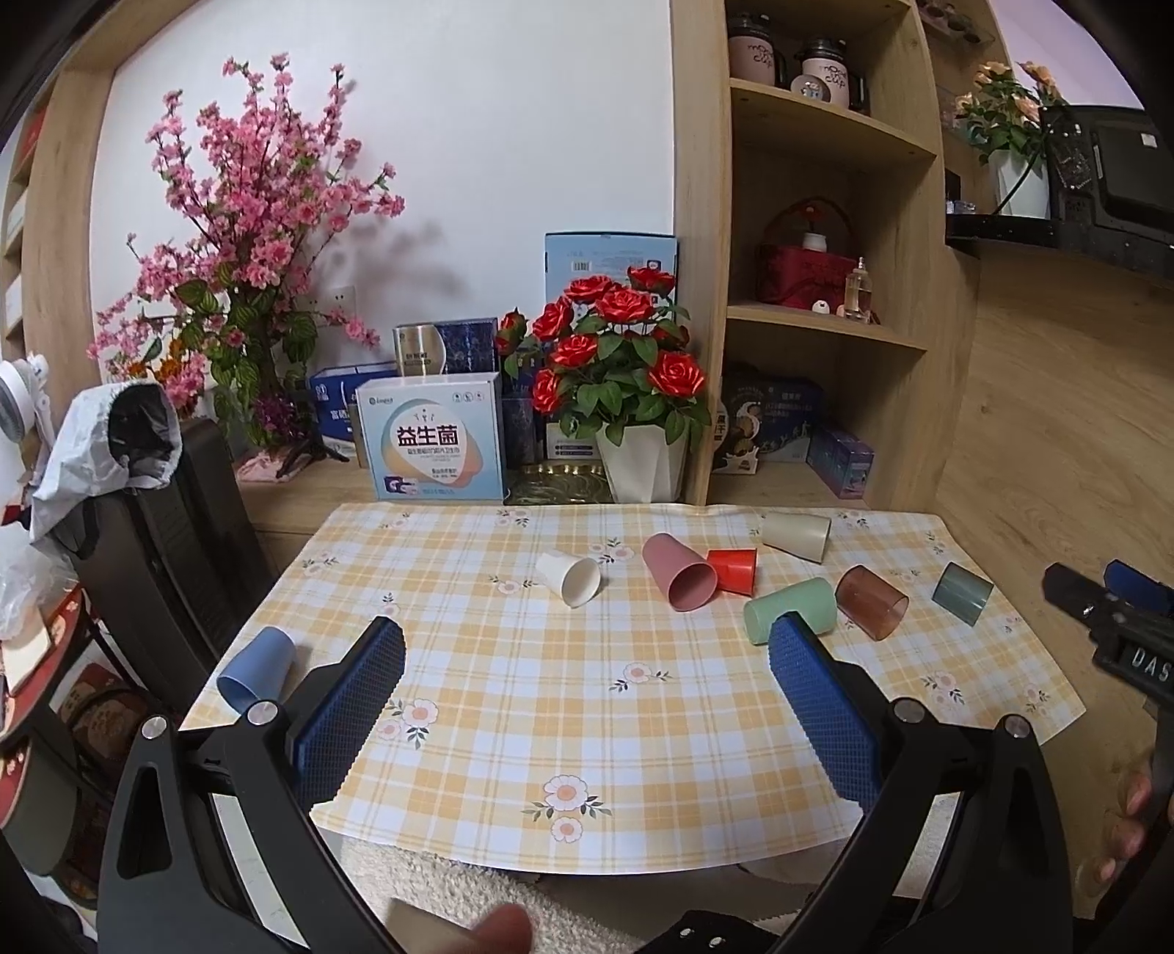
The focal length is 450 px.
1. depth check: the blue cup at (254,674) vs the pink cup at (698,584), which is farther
The pink cup
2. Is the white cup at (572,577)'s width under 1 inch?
No
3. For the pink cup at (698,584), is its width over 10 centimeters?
No
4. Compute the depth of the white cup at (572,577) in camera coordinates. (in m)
0.563 meters
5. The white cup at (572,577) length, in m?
0.085 meters
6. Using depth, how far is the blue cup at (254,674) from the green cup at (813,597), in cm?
63.0 centimeters
